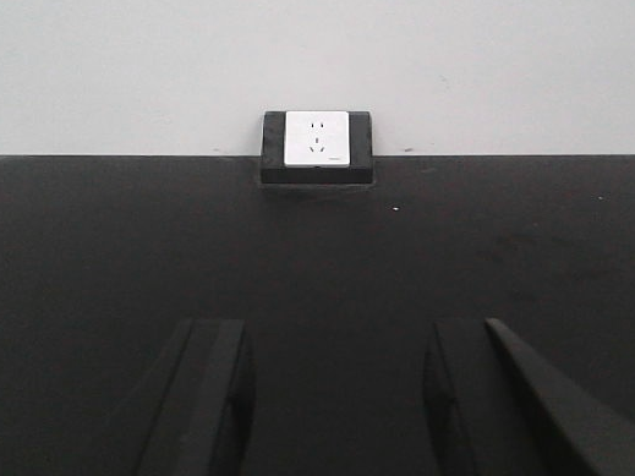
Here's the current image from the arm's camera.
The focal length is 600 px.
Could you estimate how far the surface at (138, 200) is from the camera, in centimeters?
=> I'd say 75.5 centimeters.
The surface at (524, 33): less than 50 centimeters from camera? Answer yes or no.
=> no
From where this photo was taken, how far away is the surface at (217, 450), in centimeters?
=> 8.6 centimeters.
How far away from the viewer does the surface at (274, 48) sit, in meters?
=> 0.777 meters, roughly.
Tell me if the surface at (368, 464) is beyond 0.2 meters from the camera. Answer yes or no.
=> yes
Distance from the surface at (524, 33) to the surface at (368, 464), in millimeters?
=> It comes to 579 millimeters.
